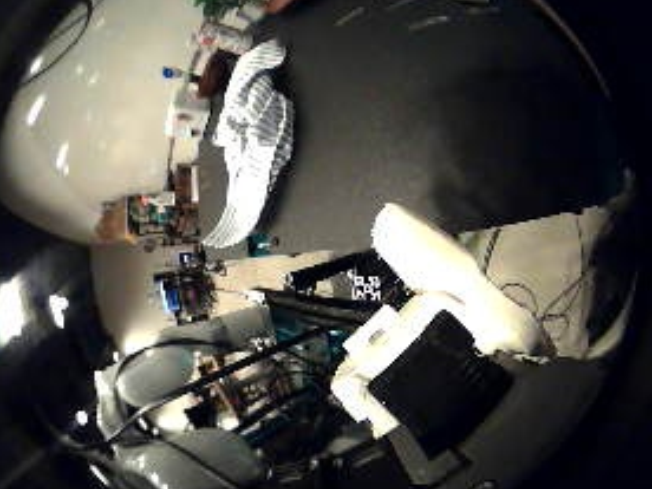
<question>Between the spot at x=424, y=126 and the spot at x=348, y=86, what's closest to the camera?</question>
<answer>the spot at x=424, y=126</answer>
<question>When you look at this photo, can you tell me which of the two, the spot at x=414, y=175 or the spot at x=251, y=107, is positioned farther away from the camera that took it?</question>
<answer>the spot at x=251, y=107</answer>
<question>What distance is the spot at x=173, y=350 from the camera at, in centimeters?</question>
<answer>around 28 cm</answer>
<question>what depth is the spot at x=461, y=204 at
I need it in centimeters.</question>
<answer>around 12 cm</answer>
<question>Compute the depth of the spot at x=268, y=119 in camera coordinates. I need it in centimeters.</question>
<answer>around 21 cm</answer>
